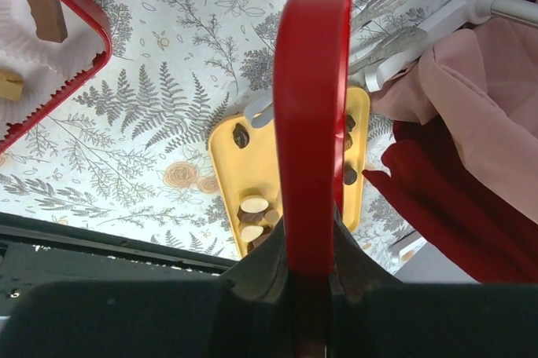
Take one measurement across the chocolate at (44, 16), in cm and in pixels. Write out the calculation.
Real size ≈ 2.1 cm
Opposite edges: (34, 20), (62, 11)
Apparent size = √((62 − 34)² + (20 − 11)²) = 29 px
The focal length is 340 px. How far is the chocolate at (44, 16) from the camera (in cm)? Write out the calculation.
Distance from the camera = focal length × real size / apparent size = 340 × 2.1 / 29 = 24.6 cm
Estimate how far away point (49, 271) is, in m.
0.408
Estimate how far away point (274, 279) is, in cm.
7.5
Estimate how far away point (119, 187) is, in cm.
38.5
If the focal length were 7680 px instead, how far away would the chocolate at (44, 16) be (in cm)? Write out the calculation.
Distance from the camera = focal length × real size / apparent size = 7680 × 2.1 / 29 = 556.1 cm
